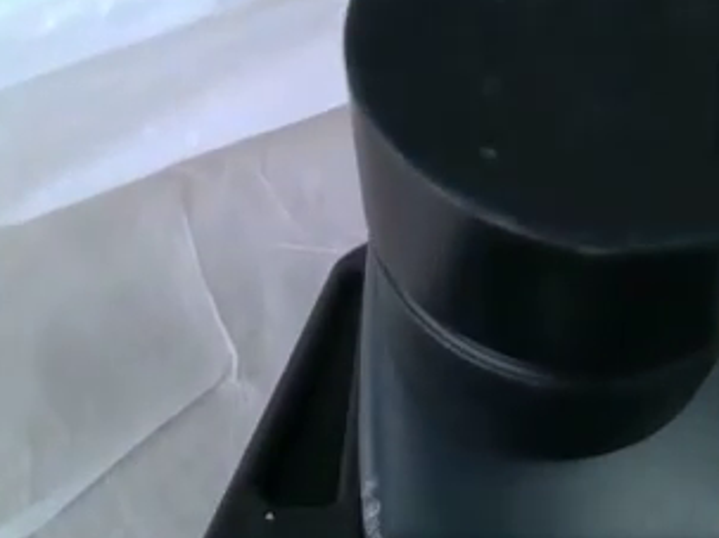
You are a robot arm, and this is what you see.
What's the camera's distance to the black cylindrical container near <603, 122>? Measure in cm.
Depth: 5 cm.
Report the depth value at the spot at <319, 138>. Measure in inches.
Close to 8 in.
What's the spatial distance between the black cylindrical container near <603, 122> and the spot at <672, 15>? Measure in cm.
Just about 1 cm.
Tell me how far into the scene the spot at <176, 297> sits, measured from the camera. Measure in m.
0.21 m from the camera.
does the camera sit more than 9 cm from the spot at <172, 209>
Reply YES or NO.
YES
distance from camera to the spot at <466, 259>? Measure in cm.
Looks like 5 cm.
